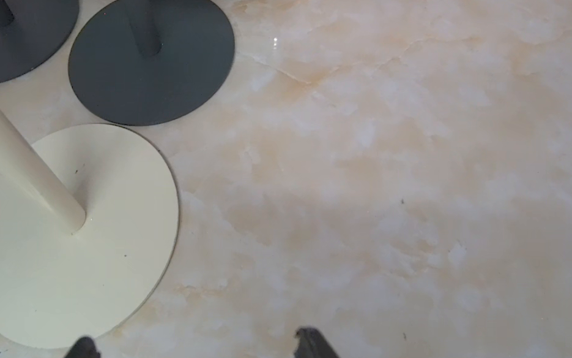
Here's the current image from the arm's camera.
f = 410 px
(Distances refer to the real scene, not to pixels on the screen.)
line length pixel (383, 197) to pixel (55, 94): 253 mm
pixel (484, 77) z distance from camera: 323 mm
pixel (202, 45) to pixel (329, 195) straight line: 150 mm
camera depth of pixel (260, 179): 278 mm
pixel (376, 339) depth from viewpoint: 243 mm
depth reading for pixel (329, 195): 277 mm
